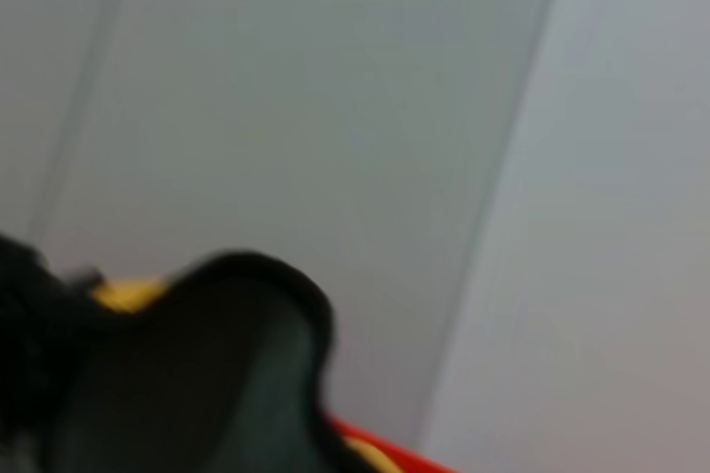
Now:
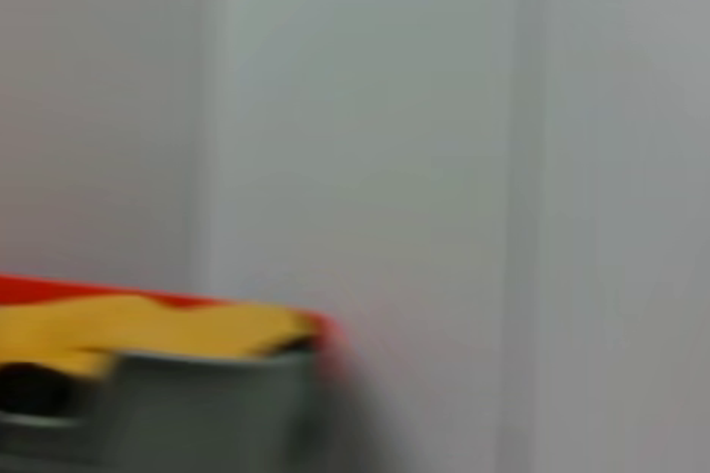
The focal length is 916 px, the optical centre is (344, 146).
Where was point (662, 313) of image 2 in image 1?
out of view
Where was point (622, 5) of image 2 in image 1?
out of view
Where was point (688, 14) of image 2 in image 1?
out of view
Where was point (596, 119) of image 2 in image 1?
out of view
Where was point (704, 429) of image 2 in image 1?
out of view
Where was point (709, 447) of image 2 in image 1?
out of view
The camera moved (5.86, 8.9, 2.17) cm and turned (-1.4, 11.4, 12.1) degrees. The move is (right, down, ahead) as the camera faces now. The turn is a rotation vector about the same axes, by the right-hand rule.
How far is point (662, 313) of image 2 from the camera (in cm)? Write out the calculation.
Match in image 1: out of view, so can't triangulate
Depth by eye ~ 48.2 cm
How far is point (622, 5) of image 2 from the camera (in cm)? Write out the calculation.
Match in image 1: out of view, so can't triangulate
Depth by eye ~ 49.9 cm
